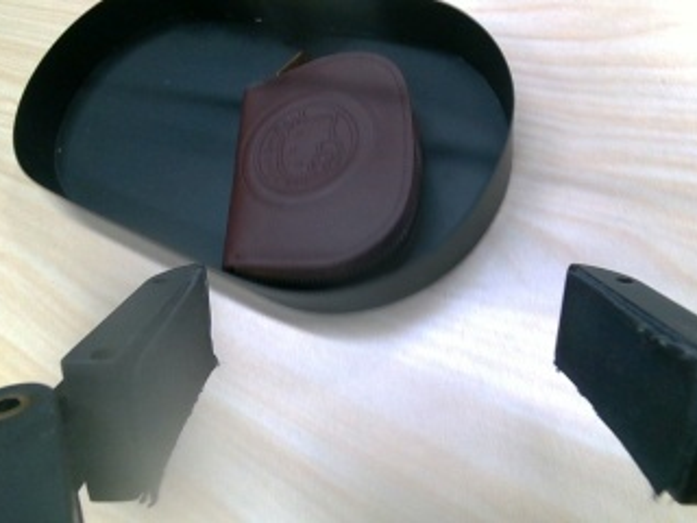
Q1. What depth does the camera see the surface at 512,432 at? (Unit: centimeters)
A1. 16.4 cm.

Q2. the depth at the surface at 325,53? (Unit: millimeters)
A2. That's 258 mm.

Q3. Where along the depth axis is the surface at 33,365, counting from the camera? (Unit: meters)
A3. The depth is 0.241 m.

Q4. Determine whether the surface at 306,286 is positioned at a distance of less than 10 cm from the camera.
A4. no

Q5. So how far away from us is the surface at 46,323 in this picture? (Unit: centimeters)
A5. About 24.9 cm.

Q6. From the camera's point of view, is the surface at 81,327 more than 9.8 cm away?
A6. yes

